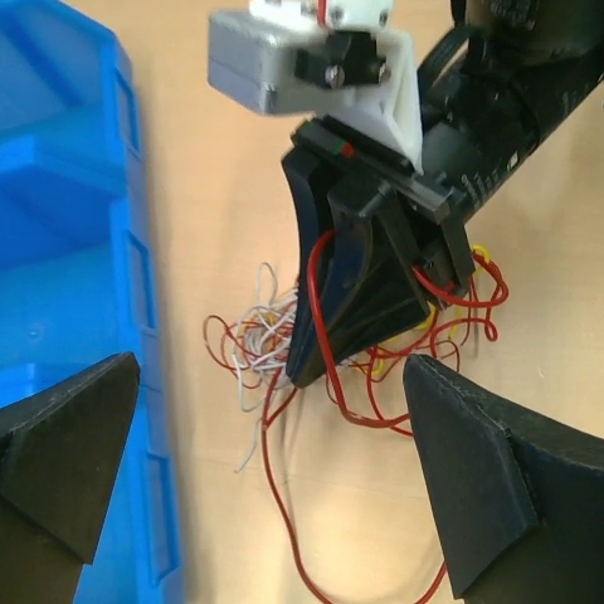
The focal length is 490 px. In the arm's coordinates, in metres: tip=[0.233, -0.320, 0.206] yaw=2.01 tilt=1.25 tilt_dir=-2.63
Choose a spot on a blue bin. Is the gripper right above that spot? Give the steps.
Blue bin: pixel (18, 279)
Going straight down, the gripper lands at: (340, 433)
Gap right in the image ~ -0.266 m
Gap up in the image ~ 0.132 m
Image right, in the arm's axes = (cos(yaw), sin(yaw)) = (cos(2.01), sin(2.01)) = (-0.425, 0.905)
Image up, in the arm's axes = (-sin(yaw), cos(yaw)) = (-0.905, -0.425)
Move = gap right * image right + gap up * image up = -0.266 * (-0.425, 0.905) + 0.132 * (-0.905, -0.425) = (-0.006, -0.297) m
Goal = tip + move = (0.233, -0.320) + (-0.006, -0.297) = (0.227, -0.617) m
Length of the move = sqrt((-0.006)**2 + (-0.297)**2) = 0.297 m
Lined up (within 0.02 m)? 0.297 >= 0.02, so no
